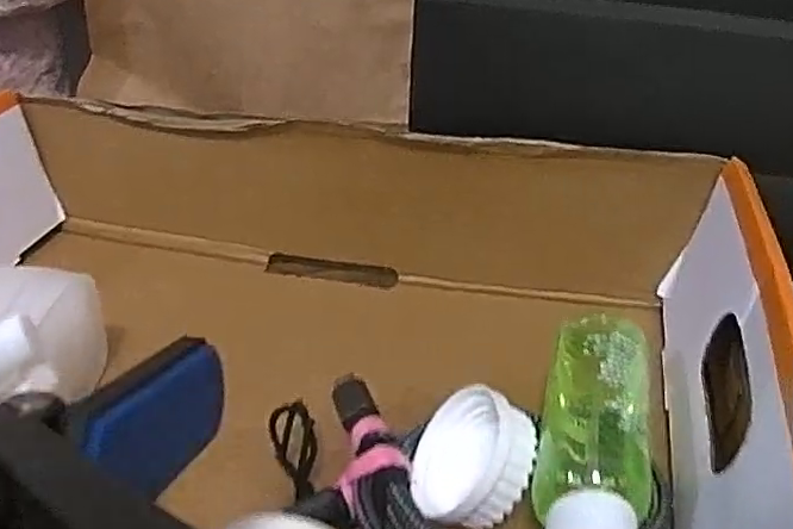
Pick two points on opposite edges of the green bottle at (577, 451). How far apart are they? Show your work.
True span ≈ 3.0 cm
Opposite edges: (537, 453), (649, 450)
Apparent span = sqrt((649 - 537)^2 + (453 - 450)^2) = 112 px
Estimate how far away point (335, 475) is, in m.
0.257
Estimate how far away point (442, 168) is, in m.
0.357
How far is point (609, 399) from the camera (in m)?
0.243
